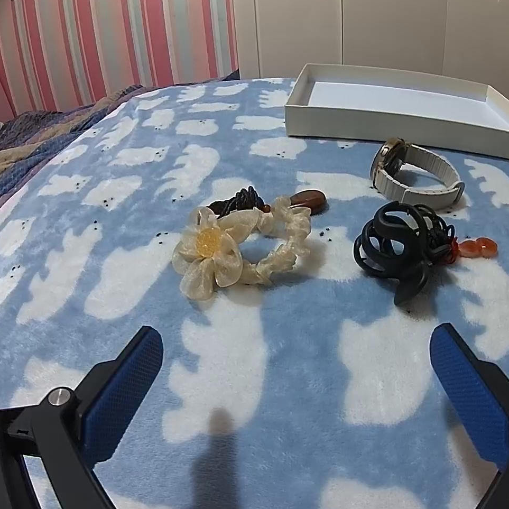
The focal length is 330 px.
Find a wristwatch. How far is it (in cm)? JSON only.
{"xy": [395, 152], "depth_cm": 25.7}
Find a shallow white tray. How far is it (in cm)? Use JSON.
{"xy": [378, 94], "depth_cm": 46.0}
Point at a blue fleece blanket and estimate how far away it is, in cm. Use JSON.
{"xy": [295, 443], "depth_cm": 12.2}
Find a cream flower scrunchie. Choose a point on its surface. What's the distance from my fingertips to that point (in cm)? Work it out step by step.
Where the fingertips would meet: pixel (293, 323), depth ≈ 13.1 cm
Cream flower scrunchie: pixel (207, 259), depth ≈ 18.4 cm
Ahead = object depth - fingertip depth = 18.4 - 13.1 = 5.3 cm
Right of the fingertips ≈ -4.9 cm
Down from the fingertips ≈ -2.2 cm
Straight-line distance = sqrt(ahead^2 + right^2 + down^2) = sqrt(5.3^2 + (-4.9)^2 + (-2.2)^2) = 7.5 cm
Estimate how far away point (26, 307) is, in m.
0.173
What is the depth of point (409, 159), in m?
0.274
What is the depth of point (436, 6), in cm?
88.7
